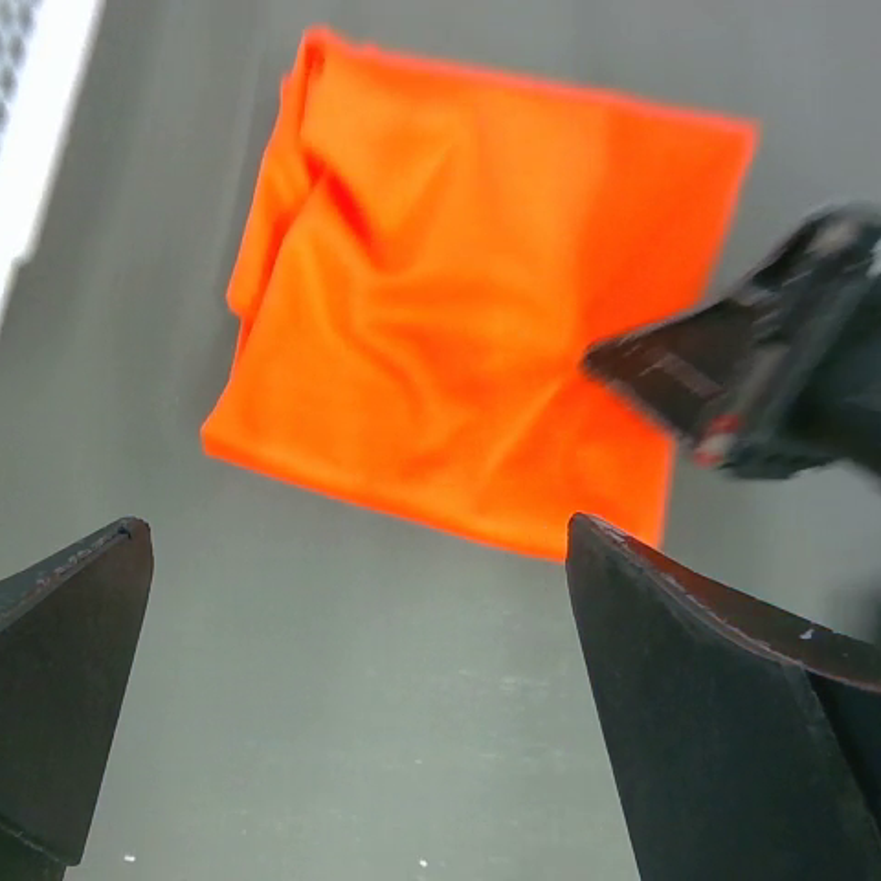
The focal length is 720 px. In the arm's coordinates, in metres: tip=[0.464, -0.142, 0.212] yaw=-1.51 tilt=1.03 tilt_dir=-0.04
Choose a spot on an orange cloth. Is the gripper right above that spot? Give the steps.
Orange cloth: pixel (461, 224)
Going straight down, the gripper lands at: (298, 542)
Error right in the image ≈ 0.069 m
Error up in the image ≈ 0.139 m
Image right, in the arm's axes = (cos(yaw), sin(yaw)) = (cos(-1.51), sin(-1.51)) = (0.061, -0.998)
Image up, in the arm's axes = (-sin(yaw), cos(yaw)) = (0.998, 0.061)
Move = error right * image right + error up * image up = 0.069 * (0.061, -0.998) + 0.139 * (0.998, 0.061) = (0.143, -0.060) m
Goal = tip + move = (0.464, -0.142) + (0.143, -0.060) = (0.607, -0.202) m
Length of the move = sqrt(0.143^2 + (-0.060)^2) = 0.155 m
Lined up (within 0.02 m)? 0.155 >= 0.02, so no
